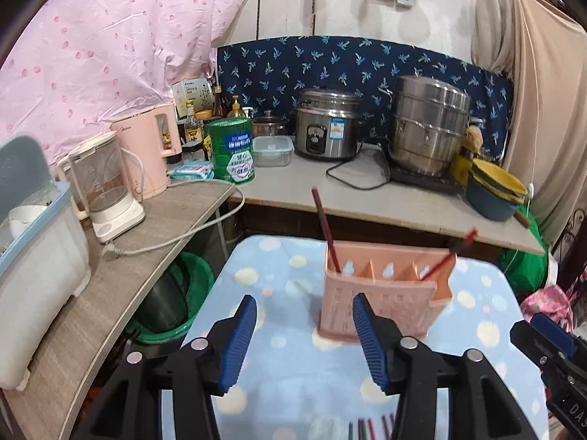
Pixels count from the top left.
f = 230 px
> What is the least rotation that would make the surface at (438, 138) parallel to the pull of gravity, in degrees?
5 deg
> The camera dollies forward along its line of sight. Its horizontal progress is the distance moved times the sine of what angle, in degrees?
56 deg
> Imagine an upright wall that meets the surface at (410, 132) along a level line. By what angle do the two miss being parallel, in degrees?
9 deg
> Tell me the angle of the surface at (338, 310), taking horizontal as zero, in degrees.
89 deg
